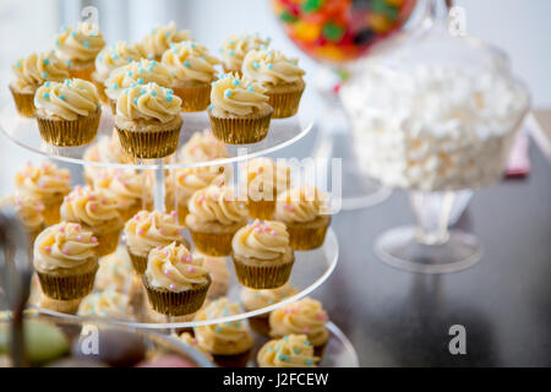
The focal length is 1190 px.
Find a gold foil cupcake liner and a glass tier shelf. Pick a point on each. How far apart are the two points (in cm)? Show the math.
Gold foil cupcake liner: at (176, 299), depth ≈ 79.4 cm
Glass tier shelf: at (300, 279), depth ≈ 84.0 cm
Difference in the image plane ≈ 8.4 cm
Depth difference = 84.0 - 79.4 = 4.6 cm
Straight-line distance = √(difference in the image plane² + depth difference²) = √(8.4² + 4.6²) = 9.6 cm
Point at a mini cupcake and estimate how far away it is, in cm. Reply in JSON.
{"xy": [65, 261], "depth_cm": 80.9}
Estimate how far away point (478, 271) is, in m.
1.016
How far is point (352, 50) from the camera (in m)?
1.057
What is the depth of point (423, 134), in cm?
90.1
